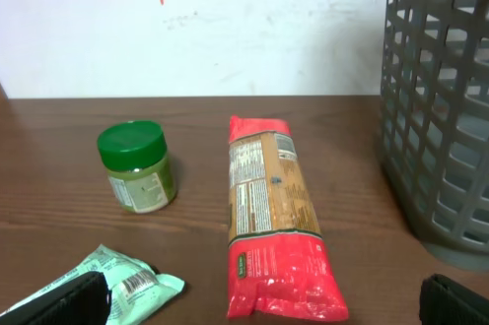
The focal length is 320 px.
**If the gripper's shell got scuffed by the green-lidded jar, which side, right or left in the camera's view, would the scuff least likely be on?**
right

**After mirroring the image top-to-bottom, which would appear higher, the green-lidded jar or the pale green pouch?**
the pale green pouch

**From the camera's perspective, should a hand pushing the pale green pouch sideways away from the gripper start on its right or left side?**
right

